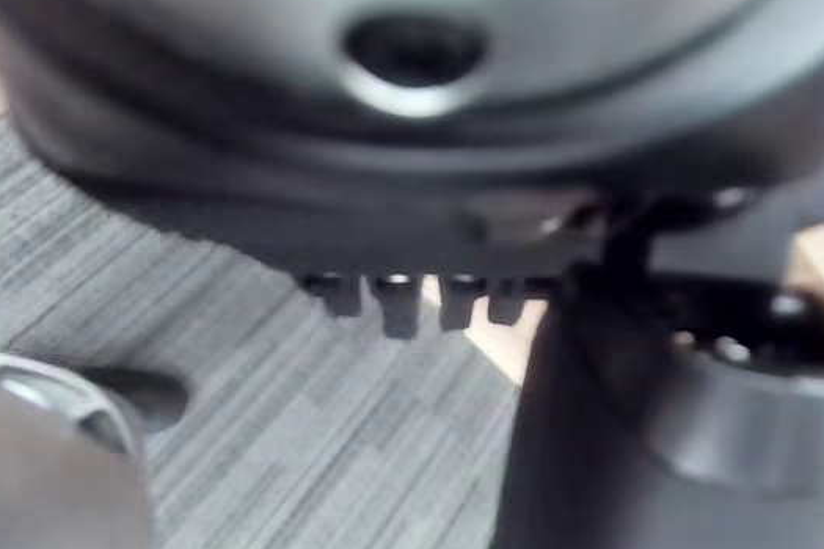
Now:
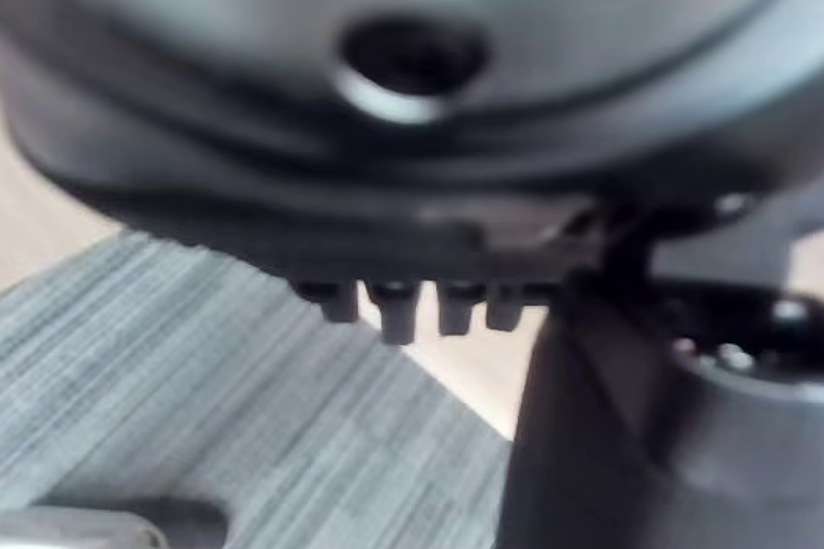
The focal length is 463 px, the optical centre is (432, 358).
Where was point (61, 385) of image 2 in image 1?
[13, 244]
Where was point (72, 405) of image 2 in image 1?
[24, 266]
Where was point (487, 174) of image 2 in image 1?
moved
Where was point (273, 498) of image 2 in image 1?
[234, 378]
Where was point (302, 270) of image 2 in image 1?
on the gripper
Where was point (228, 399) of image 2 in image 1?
[189, 276]
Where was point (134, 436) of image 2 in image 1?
[89, 304]
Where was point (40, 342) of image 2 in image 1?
out of view
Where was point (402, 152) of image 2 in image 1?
moved
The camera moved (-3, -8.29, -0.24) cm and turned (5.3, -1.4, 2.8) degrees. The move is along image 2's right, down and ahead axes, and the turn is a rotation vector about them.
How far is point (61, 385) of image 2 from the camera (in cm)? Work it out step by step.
Same point in image 1: (13, 244)
Lens distortion: small
Without the rotation = (13, 244) rotated by (-5.3, 1.4, -2.8) degrees = (36, 310)
Parallax in y = 310 - 385 = -75 px
Pixels from centre = 310 - 358 = -48 px
Depth = (focal length · move down - pixels from centre · move ahead) / parallax = (463 · (-8.29) - (-48) · (-0.24)) / (-75) = (-3838.27 - 11.52) / (-75) = -3849.79 / (-75) = 51.3 cm
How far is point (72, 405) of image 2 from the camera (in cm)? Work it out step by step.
Same point in image 1: (24, 266)
Lens distortion: small
Without the rotation = (24, 266) rotated by (-5.3, 1.4, -2.8) degrees = (45, 330)
Parallax in y = 330 - 405 = -75 px
Pixels from centre = 330 - 358 = -28 px
Depth = (focal length · move down - pixels from centre · move ahead) / parallax = (463 · (-8.29) - (-28) · (-0.24)) / (-75) = (-3838.27 - 6.72) / (-75) = -3844.99 / (-75) = 51.3 cm
